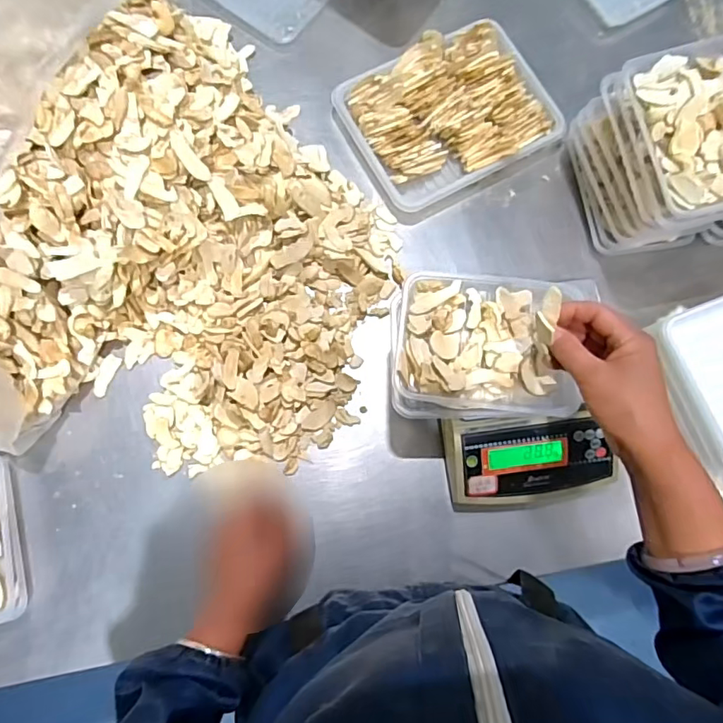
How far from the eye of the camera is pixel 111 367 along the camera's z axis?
63.8 centimetres

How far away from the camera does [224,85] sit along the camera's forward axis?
65.8 cm

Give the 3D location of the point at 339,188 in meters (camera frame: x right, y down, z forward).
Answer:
(-0.030, -0.226, 0.693)

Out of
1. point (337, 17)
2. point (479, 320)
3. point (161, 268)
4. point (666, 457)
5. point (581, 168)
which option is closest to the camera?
point (666, 457)

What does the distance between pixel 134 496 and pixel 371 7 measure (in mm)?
754

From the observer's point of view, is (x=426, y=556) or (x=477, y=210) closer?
(x=426, y=556)

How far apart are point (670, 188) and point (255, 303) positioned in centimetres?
47.0

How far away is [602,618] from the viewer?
2.018ft

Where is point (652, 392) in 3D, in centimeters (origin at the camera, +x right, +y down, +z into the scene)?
(21.7, 2.3, 40.3)

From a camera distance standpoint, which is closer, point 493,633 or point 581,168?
point 493,633

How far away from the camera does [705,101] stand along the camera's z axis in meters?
0.555

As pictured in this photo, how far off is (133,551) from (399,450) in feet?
1.087

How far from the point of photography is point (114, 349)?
0.643 m

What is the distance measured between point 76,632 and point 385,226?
605mm

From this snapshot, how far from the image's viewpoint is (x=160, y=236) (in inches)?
23.28

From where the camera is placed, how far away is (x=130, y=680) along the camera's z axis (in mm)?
405

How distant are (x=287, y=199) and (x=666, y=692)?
23.37 inches

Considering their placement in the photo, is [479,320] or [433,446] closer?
[479,320]

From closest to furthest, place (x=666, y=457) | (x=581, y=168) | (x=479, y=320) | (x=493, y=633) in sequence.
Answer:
(x=493, y=633) → (x=666, y=457) → (x=479, y=320) → (x=581, y=168)

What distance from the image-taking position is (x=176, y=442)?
0.617 meters

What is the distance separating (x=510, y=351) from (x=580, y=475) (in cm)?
18.5

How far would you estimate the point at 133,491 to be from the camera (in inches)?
24.01

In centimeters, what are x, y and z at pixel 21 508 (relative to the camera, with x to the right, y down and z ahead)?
(-39.6, 17.1, 59.8)
